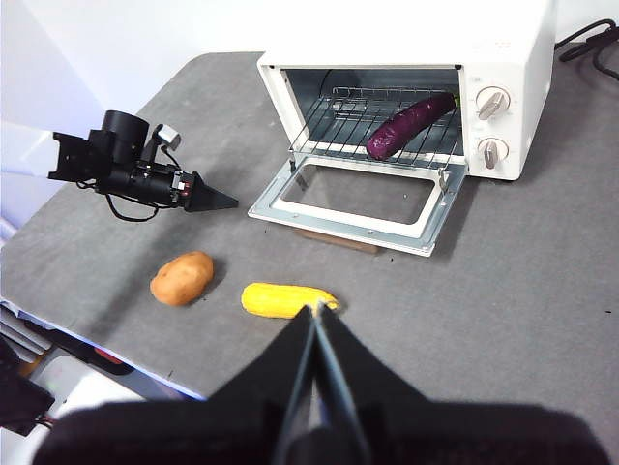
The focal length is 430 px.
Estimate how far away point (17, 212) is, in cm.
147.9
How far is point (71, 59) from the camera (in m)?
1.46
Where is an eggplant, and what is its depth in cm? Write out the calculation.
Position in the image: (407, 125)
Edge pixels: (400, 112), (417, 134)
Apparent size = √((417 - 400)² + (134 - 112)²) = 28 px
True size ≈ 3.8 cm
Distance from the camera = focal length · true size / apparent size = 430 · 3.8 / 28 = 58.4 cm
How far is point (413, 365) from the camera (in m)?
0.49
